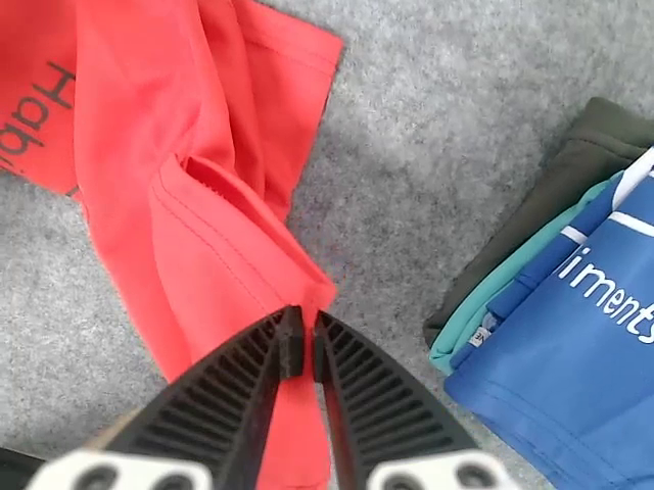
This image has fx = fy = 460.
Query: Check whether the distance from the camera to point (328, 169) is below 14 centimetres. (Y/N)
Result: N
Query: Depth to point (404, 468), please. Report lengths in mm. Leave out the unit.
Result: 74
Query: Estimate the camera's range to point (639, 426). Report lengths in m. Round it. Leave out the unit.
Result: 0.23
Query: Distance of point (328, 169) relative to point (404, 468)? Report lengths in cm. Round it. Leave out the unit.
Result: 19
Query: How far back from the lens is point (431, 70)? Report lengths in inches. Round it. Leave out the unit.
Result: 9
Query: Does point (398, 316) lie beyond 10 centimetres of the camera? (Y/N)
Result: Y
